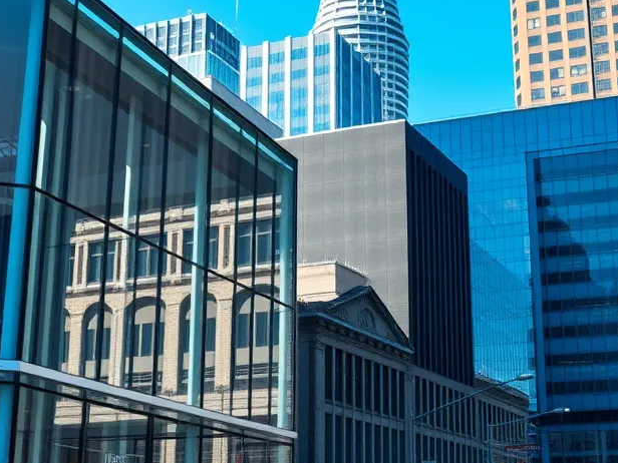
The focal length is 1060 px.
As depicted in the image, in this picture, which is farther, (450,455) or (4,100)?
(450,455)

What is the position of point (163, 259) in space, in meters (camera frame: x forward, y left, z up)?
(31.32, 4.32, -0.82)

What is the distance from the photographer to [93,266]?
28156 mm

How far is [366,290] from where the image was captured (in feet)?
198

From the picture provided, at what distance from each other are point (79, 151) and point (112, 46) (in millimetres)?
3743

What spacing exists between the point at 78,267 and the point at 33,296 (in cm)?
196

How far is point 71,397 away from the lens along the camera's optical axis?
26.8 metres

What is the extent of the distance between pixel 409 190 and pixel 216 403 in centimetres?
4467

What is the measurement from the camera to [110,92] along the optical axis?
2986 centimetres

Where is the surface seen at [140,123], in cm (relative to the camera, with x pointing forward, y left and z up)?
(3136, 498, 319)

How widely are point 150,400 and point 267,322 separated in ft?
26.7

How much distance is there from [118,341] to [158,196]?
4.79 meters

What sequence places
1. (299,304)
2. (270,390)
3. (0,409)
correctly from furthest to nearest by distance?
(299,304)
(270,390)
(0,409)

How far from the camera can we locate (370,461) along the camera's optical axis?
60.2m

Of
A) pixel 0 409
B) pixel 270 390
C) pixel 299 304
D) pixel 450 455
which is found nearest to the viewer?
pixel 0 409

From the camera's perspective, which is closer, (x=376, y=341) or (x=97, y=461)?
(x=97, y=461)

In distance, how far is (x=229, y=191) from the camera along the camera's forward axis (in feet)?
118

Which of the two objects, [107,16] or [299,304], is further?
[299,304]

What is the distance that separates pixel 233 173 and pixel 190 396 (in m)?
8.39

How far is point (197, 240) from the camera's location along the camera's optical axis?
33.5m

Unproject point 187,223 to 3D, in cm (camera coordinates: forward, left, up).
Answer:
(3293, 379, 23)

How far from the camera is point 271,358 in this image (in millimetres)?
37243

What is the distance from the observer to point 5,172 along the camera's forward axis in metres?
25.9
